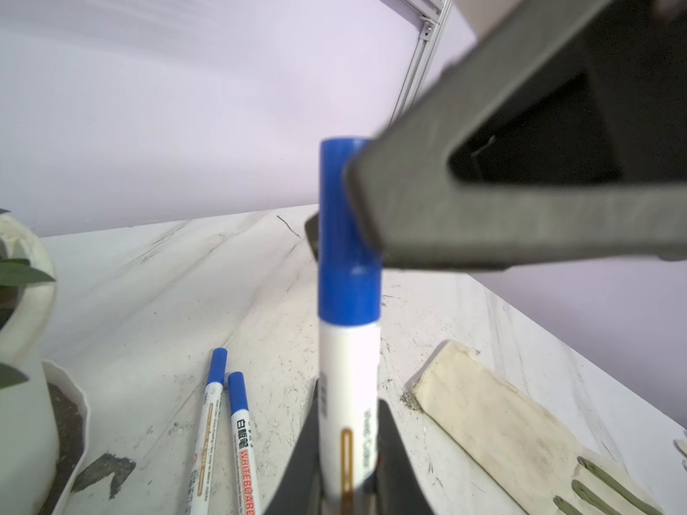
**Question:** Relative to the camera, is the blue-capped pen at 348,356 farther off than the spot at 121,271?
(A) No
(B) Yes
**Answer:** A

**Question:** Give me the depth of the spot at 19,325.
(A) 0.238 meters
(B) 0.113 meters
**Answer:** B

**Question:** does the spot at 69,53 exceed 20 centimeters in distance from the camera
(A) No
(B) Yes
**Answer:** B

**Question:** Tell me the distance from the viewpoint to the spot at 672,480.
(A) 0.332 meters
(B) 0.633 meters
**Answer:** A

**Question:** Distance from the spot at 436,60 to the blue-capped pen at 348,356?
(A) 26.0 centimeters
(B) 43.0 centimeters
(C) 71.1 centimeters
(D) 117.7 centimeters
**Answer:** C

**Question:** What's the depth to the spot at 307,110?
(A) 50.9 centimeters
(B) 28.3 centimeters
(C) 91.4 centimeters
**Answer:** A

